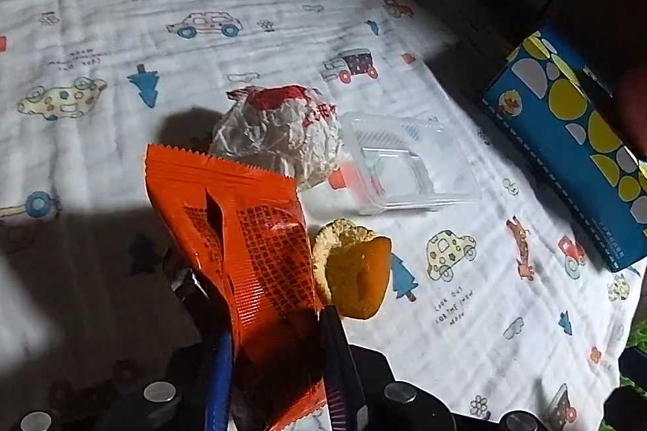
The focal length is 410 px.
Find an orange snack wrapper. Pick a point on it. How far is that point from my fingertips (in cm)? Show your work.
Where the fingertips would meet: at (273, 320), depth ≈ 13.1 cm
Orange snack wrapper: at (236, 221), depth ≈ 12.2 cm
Forward = object depth - fingertip depth = 12.2 - 13.1 = -0.9 cm
Right of the fingertips ≈ -1.1 cm
Down from the fingertips ≈ -3.2 cm
Straight-line distance = sqrt(forward^2 + right^2 + down^2) = sqrt((-0.9)^2 + (-1.1)^2 + (-3.2)^2) = 3.5 cm
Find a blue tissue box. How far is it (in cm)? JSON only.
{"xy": [624, 197], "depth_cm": 24.4}
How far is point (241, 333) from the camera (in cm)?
10.9
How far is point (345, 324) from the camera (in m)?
0.183
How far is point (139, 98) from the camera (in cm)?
20.5
